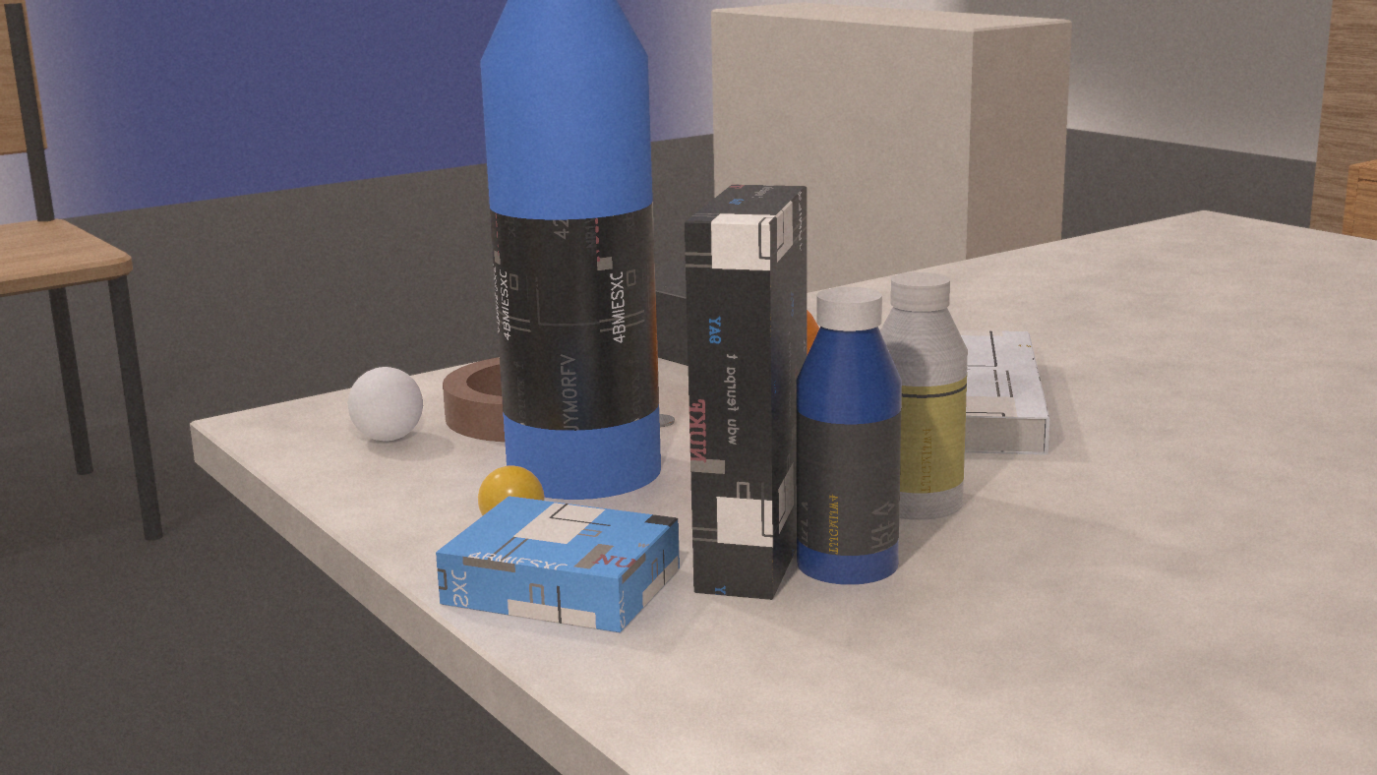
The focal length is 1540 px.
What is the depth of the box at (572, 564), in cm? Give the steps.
Actual size: about 10.8 cm
Edges: (440, 548), (669, 577)
Size in pixels = sqrt((669 - 440)^2 + (577 - 548)^2) = 231 px
Depth = focal length * actual size / size in pixels = 1540 * 10.8 / 231 = 72.0 cm
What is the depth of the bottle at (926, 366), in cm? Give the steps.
Actual size: about 12.8 cm
Edges: (917, 273), (941, 516)
Size in pixels = sqrt((941 - 917)^2 + (516 - 273)^2) = 244 px
Depth = focal length * actual size / size in pixels = 1540 * 12.8 / 244 = 80.8 cm
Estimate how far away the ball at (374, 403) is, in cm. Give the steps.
Actual size: about 4.3 cm
Edges: (348, 403), (422, 403)
Size in pixels = 422 - 348 = 74 px
Depth = focal length * actual size / size in pixels = 1540 * 4.3 / 74 = 89.5 cm
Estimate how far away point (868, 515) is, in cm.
71.8
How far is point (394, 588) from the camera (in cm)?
74.2
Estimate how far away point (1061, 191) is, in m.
2.587
